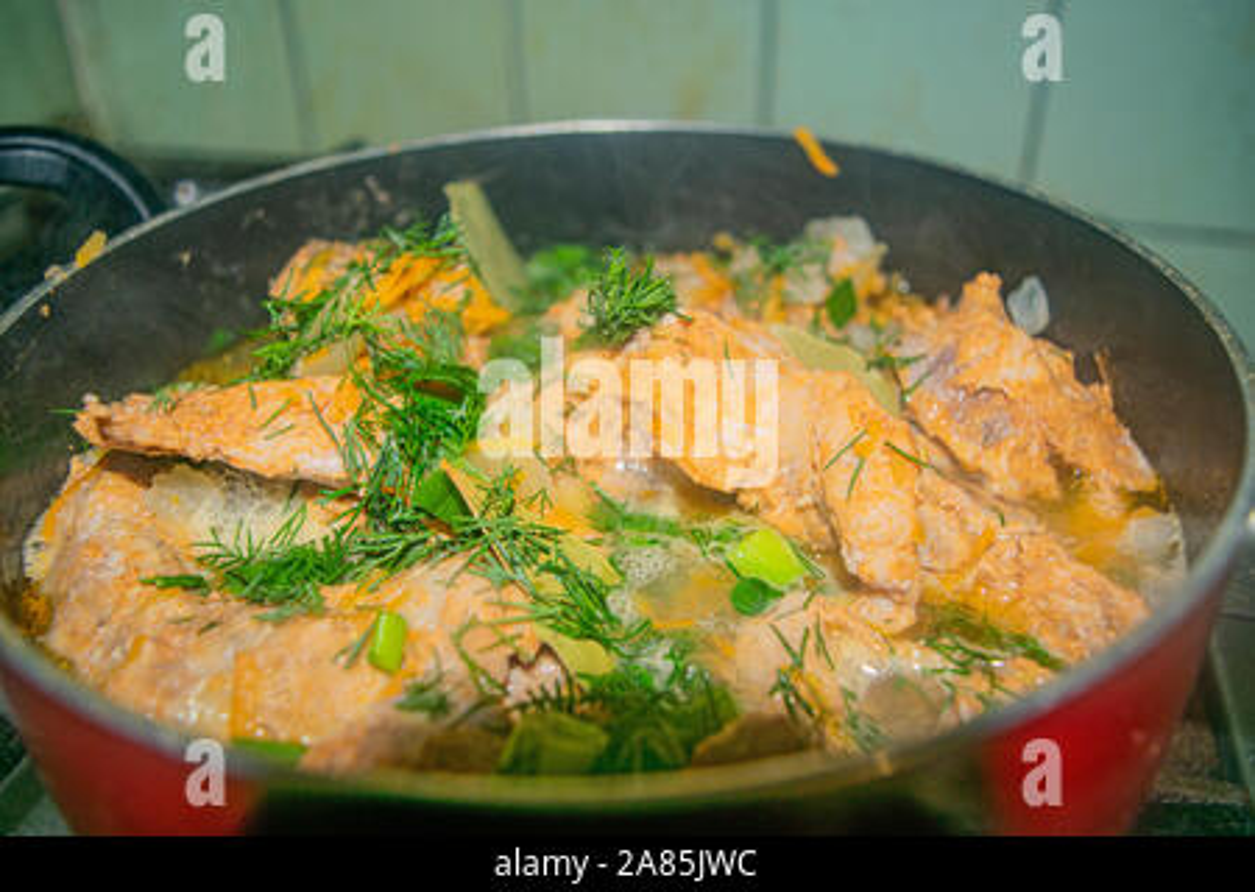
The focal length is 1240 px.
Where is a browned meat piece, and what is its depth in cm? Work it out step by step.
Location: (230, 634)
Opposite edges: (29, 572), (503, 678)
Size in the image = sqrt((503 - 29)^2 + (678 - 572)^2) = 486 px
Physical size: about 10.0 cm
Distance = focal length * physical size / size in the image = 1240 * 10.0 / 486 = 25.5 cm
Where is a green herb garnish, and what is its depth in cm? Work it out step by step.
Location: (626, 302)
Opposite edges: (581, 338), (662, 277)
Size in the image = sqrt((662 - 581)^2 + (338 - 277)^2) = 101 px
Physical size: about 2.5 cm
Distance = focal length * physical size / size in the image = 1240 * 2.5 / 101 = 30.7 cm
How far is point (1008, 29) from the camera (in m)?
0.387
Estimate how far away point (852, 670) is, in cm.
25.7
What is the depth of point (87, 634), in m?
0.266
